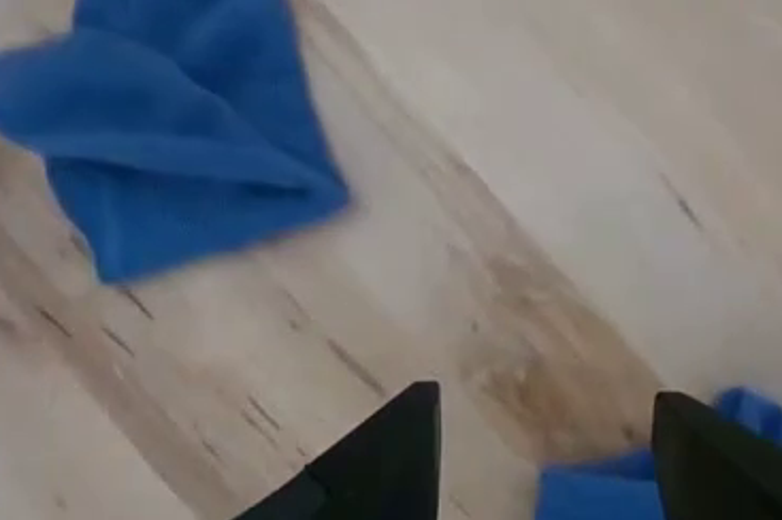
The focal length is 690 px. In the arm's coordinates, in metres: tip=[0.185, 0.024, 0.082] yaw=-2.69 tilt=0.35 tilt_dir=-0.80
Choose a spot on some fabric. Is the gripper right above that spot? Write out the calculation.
Fabric: pixel (158, 103)
Spot straight below the gripper: (559, 355)
Error right in the picture: about -0.112 m
Error up in the picture: about 0.071 m
Picture right, in the arm's axes = (cos(yaw), sin(yaw)) = (cos(-2.69), sin(-2.69)) = (-0.900, -0.436)
Picture up, in the arm's axes = (-sin(yaw), cos(yaw)) = (0.436, -0.900)
Move = error right * picture right + error up * picture up = -0.112 * (-0.900, -0.436) + 0.071 * (0.436, -0.900) = (0.132, -0.015) m
Goal = tip + move = (0.185, 0.024) + (0.132, -0.015) = (0.317, 0.009) m
Distance to move = sqrt(0.132^2 + (-0.015)^2) = 0.133 m
Lined up (within 0.02 m)? 0.133 >= 0.02, so no
